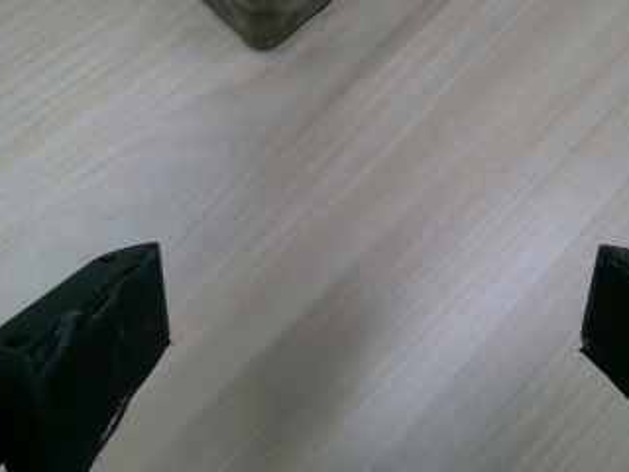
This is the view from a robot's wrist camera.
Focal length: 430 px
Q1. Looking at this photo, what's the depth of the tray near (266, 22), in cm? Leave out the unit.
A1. 16.7

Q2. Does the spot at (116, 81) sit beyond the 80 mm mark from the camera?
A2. yes

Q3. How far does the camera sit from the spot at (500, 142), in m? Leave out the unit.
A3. 0.181

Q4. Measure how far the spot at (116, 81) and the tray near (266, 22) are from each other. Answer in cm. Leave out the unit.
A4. 6.4

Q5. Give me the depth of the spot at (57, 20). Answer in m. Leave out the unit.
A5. 0.176

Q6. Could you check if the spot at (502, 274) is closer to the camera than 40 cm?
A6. yes

